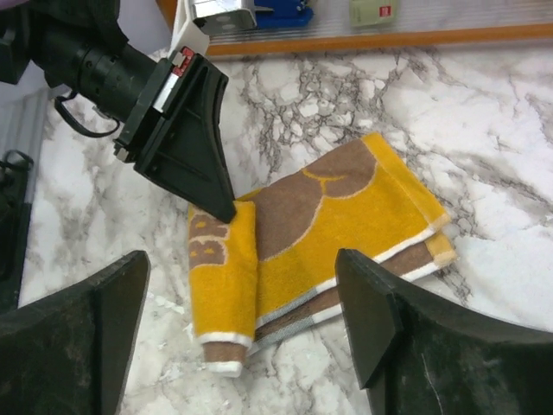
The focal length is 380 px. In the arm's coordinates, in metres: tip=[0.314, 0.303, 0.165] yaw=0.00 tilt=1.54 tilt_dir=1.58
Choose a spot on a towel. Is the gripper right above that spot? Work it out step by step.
Towel: at (355, 203)
Spot straight below the gripper: (307, 362)
Error right in the image ~ 0.054 m
Error up in the image ~ 0.114 m
Image right, in the arm's axes = (cos(yaw), sin(yaw)) = (cos(0.00), sin(0.00)) = (1.000, 0.000)
Image up, in the arm's axes = (-sin(yaw), cos(yaw)) = (0.000, 1.000)
Move = error right * image right + error up * image up = 0.054 * (1.000, 0.000) + 0.114 * (0.000, 1.000) = (0.054, 0.114) m
Target = tip + move = (0.314, 0.303) + (0.054, 0.114) = (0.368, 0.417) m
Length of the move = sqrt(0.054**2 + 0.114**2) = 0.126 m
Lined up (within 0.02 m)? 0.126 >= 0.02, so no
